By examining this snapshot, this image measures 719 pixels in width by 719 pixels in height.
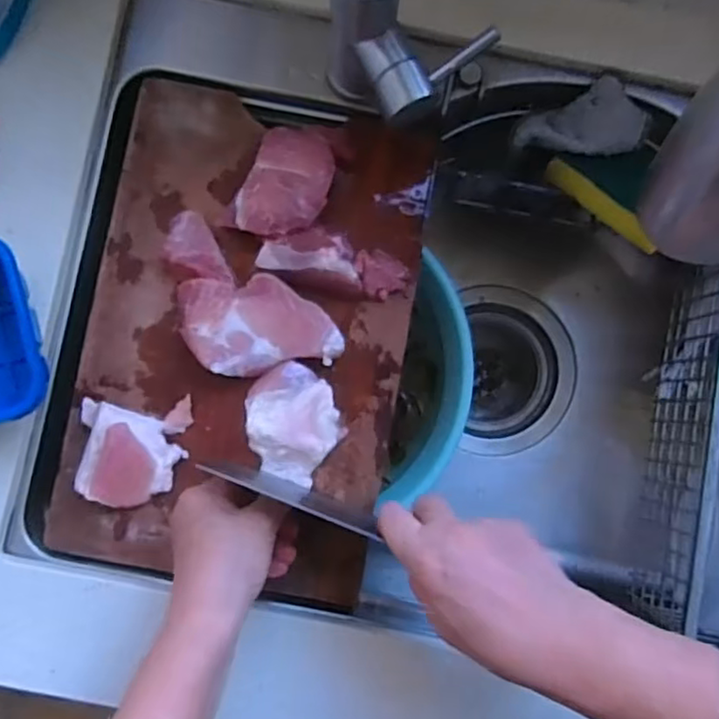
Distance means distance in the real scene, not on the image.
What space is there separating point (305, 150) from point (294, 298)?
0.369 feet

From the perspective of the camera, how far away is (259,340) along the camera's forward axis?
47.9cm

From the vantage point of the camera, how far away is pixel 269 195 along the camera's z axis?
0.48 meters

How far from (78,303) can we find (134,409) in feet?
0.30

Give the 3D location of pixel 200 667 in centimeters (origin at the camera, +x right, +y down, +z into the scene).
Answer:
(-9.0, 17.5, 36.9)

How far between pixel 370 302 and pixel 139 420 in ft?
0.64

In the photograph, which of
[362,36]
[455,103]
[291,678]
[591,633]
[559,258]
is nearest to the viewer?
[591,633]

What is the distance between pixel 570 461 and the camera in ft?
2.34

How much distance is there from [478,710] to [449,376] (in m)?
0.27

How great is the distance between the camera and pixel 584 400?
0.72 meters

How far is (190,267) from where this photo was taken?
48.3 cm

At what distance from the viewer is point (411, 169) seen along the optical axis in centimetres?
51.3

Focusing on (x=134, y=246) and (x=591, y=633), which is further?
(x=134, y=246)

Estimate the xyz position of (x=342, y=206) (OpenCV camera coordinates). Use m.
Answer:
(-0.014, -0.121, 0.515)

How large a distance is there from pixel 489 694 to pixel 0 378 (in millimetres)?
416

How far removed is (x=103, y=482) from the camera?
46.9cm

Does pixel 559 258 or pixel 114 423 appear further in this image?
pixel 559 258

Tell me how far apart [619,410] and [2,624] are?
0.63m

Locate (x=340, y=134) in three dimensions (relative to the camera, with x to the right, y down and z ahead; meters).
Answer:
(-0.015, -0.177, 0.513)

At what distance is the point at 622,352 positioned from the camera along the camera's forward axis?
0.74 metres

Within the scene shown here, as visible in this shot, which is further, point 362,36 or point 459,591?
point 362,36

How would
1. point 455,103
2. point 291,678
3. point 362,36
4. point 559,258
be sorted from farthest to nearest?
point 559,258
point 455,103
point 291,678
point 362,36

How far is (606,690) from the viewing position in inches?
12.75
